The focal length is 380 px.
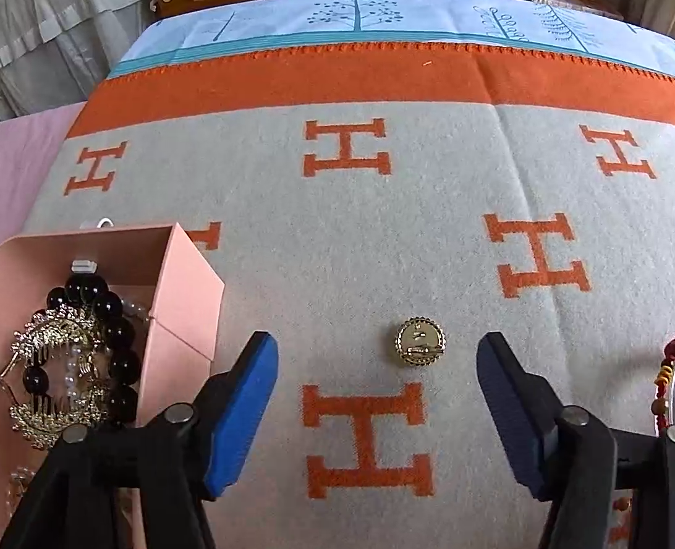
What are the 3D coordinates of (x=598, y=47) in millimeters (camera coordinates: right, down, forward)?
(241, -209, 245)

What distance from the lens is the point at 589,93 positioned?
210 mm

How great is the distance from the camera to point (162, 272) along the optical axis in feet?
0.376

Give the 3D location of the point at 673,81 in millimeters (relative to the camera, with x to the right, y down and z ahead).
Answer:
(318, -178, 219)

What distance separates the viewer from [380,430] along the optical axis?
0.134 meters

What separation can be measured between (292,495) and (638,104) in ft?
1.103

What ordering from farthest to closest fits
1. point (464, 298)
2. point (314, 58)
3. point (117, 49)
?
point (117, 49) > point (314, 58) > point (464, 298)

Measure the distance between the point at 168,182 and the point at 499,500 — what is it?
225mm

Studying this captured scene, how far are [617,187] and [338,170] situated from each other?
0.161 meters

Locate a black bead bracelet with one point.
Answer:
(118, 326)

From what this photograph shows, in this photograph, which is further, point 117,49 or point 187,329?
point 117,49

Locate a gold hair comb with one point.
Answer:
(47, 338)

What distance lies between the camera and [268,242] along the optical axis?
0.575 feet

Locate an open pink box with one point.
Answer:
(183,270)

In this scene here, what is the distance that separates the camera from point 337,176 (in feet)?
0.620

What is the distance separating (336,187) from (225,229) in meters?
0.059

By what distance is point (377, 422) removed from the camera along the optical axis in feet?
0.443

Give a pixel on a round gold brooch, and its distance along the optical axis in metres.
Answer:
[420,342], 0.144 metres

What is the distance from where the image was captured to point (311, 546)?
0.378 ft

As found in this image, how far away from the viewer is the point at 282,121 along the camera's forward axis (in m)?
0.213

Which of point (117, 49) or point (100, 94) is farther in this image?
point (117, 49)
